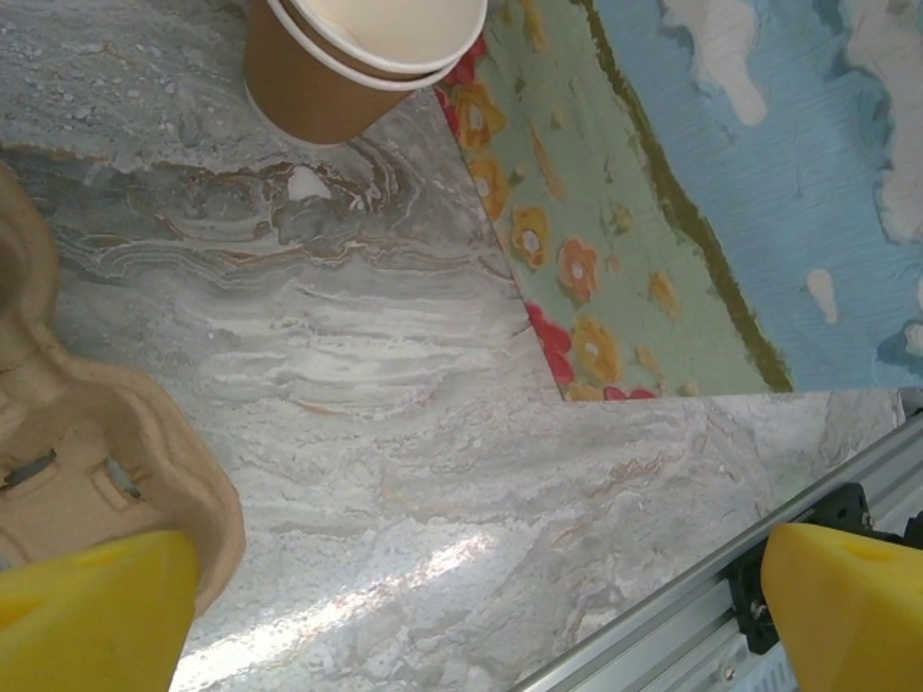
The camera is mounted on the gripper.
how far is the hand from the brown cardboard cup carrier seen at (104,462) at the finger tips
(Unit: centimetres) Just the number.
19.6
